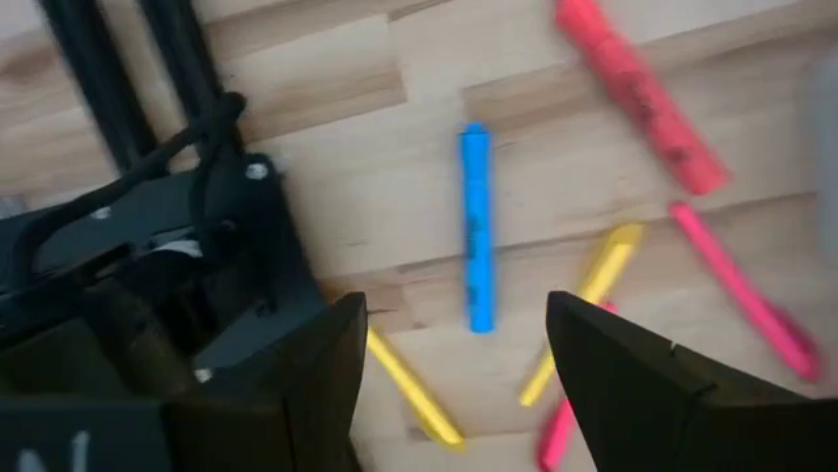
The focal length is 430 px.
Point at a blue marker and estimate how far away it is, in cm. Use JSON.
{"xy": [475, 142], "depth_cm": 21.9}
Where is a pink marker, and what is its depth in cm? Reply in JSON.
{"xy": [790, 341], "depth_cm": 23.8}
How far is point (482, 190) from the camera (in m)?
0.228
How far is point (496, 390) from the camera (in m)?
0.284
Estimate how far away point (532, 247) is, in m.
0.249
